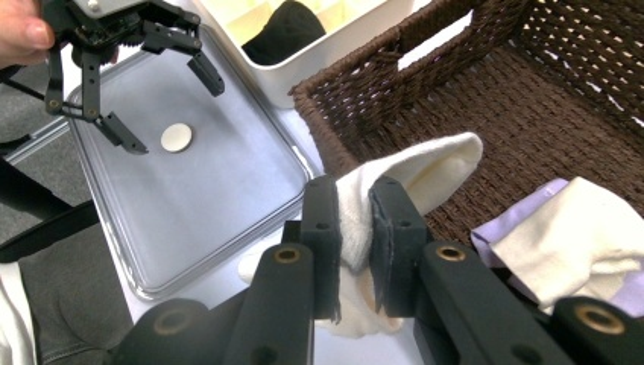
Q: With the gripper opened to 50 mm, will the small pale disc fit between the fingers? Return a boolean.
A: True
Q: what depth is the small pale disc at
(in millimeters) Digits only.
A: 361
